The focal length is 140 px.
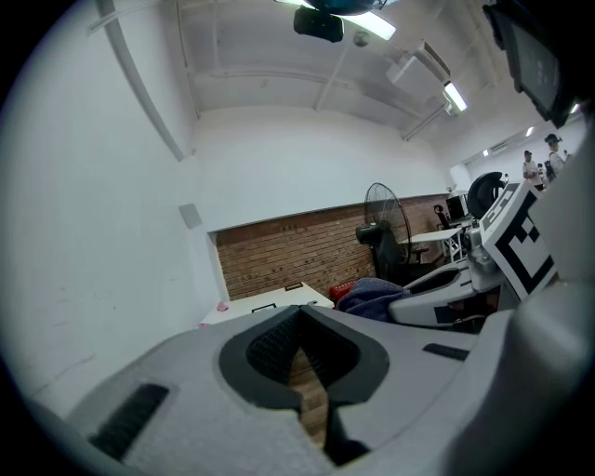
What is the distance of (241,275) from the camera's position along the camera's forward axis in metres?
1.321

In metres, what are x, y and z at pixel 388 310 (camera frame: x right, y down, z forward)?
(0.104, 0.084, 0.136)

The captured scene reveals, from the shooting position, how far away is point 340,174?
164.5cm

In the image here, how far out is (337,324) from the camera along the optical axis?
0.247 ft

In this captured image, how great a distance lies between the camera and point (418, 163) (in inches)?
94.54

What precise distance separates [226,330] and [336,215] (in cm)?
174.7

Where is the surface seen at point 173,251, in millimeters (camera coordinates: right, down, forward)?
(-851, 93, 768)

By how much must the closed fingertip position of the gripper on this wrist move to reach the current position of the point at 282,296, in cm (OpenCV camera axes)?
(-12.7, 37.8, 87.8)

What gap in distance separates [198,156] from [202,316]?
1.562 m

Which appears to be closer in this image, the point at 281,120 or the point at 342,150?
the point at 281,120

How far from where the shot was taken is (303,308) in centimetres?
9.9

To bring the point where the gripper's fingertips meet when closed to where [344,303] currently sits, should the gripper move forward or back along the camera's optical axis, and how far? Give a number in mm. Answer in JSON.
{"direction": "forward", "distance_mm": 59}

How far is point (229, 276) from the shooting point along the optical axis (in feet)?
4.229

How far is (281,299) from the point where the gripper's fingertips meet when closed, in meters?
0.896

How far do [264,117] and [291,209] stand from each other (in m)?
1.354

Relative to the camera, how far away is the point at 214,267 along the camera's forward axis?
114.6cm

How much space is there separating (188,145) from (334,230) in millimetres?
1900

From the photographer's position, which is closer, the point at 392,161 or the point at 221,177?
the point at 221,177

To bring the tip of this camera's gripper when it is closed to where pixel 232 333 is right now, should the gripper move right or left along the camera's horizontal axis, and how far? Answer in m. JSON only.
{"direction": "left", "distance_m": 0.044}

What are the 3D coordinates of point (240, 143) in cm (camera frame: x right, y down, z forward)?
(-65.5, -106.8, 134.5)

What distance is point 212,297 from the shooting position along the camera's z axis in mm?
1043

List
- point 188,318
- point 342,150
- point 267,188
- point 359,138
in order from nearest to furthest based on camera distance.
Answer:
point 188,318
point 267,188
point 342,150
point 359,138

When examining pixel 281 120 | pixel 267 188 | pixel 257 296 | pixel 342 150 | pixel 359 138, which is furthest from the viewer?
pixel 359 138

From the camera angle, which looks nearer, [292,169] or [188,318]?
[188,318]

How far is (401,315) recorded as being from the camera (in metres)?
0.123

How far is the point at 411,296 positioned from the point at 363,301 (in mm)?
56

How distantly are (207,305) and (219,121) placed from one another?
81.92 inches
